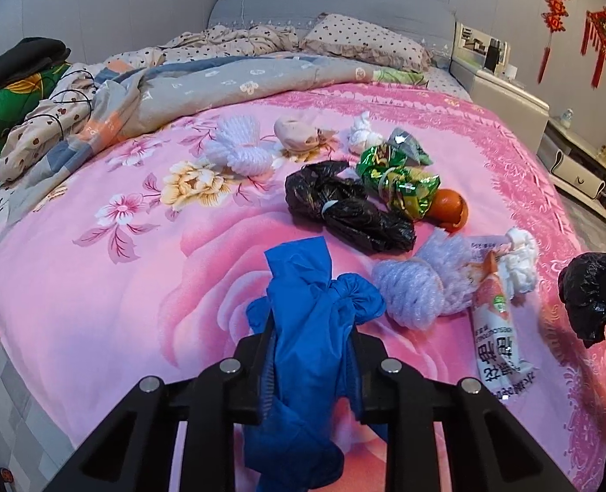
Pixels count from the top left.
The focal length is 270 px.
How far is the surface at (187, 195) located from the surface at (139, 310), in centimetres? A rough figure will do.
About 15 cm, straight-line.
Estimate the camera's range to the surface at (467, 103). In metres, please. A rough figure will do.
0.61 m or so.
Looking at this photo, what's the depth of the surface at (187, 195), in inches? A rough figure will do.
Approximately 11 in.
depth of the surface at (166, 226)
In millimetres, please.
That's 237 mm.
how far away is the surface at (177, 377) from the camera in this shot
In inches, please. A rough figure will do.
6 in or so.
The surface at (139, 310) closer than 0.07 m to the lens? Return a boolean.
False
